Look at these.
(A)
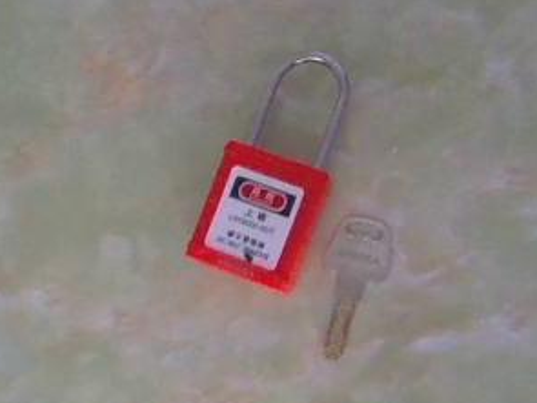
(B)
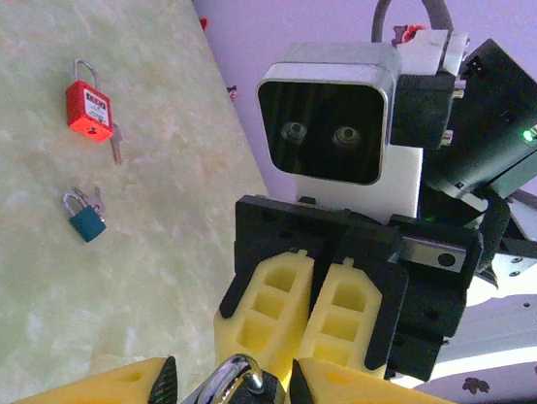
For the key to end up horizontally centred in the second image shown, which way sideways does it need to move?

right

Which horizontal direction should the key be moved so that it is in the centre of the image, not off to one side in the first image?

left

